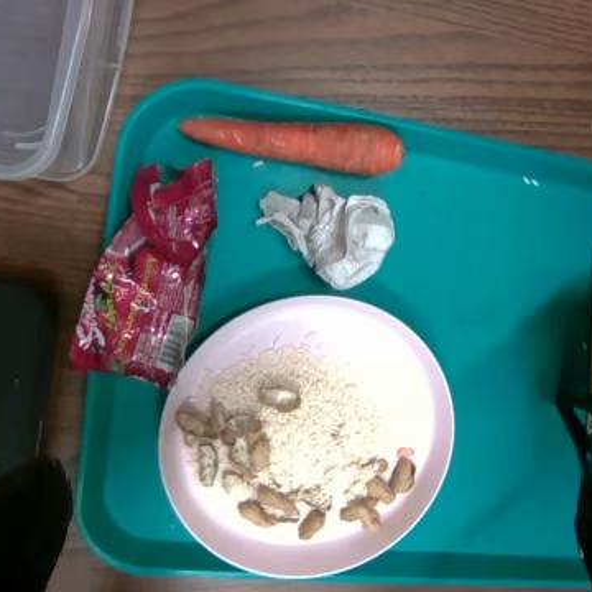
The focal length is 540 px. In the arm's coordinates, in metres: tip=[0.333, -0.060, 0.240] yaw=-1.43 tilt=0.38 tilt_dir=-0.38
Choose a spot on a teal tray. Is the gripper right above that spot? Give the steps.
Teal tray: pixel (482, 280)
Spot straight below the gripper: (245, 302)
Offset right in the picture ≈ 0.158 m
Offset up in the picture ≈ 0.012 m
Picture right, in the arm's axes = (cos(yaw), sin(yaw)) = (cos(-1.43), sin(-1.43)) = (0.140, -0.990)
Picture up, in the arm's axes = (-sin(yaw), cos(yaw)) = (0.990, 0.140)
Move = offset right * picture right + offset up * picture up = 0.158 * (0.140, -0.990) + 0.012 * (0.990, 0.140) = (0.034, -0.155) m
Target = tip + move = (0.333, -0.060) + (0.034, -0.155) = (0.367, -0.215) m
Length of the move = sqrt(0.034^2 + (-0.155)^2) = 0.159 m
Lined up (within 0.02 m)? 0.159 >= 0.02, so no
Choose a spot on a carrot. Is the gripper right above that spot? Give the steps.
Carrot: pixel (359, 148)
Spot straight below the gripper: (245, 302)
Offset right in the picture ≈ 0.063 m
Offset up in the picture ≈ 0.091 m
Picture right, in the arm's axes = (cos(yaw), sin(yaw)) = (cos(-1.43), sin(-1.43)) = (0.140, -0.990)
Picture up, in the arm's axes = (-sin(yaw), cos(yaw)) = (0.990, 0.140)
Move = offset right * picture right + offset up * picture up = 0.063 * (0.140, -0.990) + 0.091 * (0.990, 0.140) = (0.099, -0.050) m
Target = tip + move = (0.333, -0.060) + (0.099, -0.050) = (0.432, -0.110) m
Length of the move = sqrt(0.099^2 + (-0.050)^2) = 0.111 m
Lined up (within 0.02 m)? 0.111 >= 0.02, so no
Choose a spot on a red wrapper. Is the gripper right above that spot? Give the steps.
Red wrapper: pixel (138, 319)
Spot straight below the gripper: (245, 302)
Offset right in the picture ≈ -0.062 m
Offset up in the picture ≈ -0.006 m
Picture right, in the arm's axes = (cos(yaw), sin(yaw)) = (cos(-1.43), sin(-1.43)) = (0.140, -0.990)
Picture up, in the arm's axes = (-sin(yaw), cos(yaw)) = (0.990, 0.140)
Move = offset right * picture right + offset up * picture up = -0.062 * (0.140, -0.990) + (-0.006) * (0.990, 0.140) = (-0.015, 0.061) m
Target = tip + move = (0.333, -0.060) + (-0.015, 0.061) = (0.318, 0.001) m
Length of the move = sqrt((-0.015)^2 + 0.061^2) = 0.063 m
Lined up (within 0.02 m)? 0.063 >= 0.02, so no
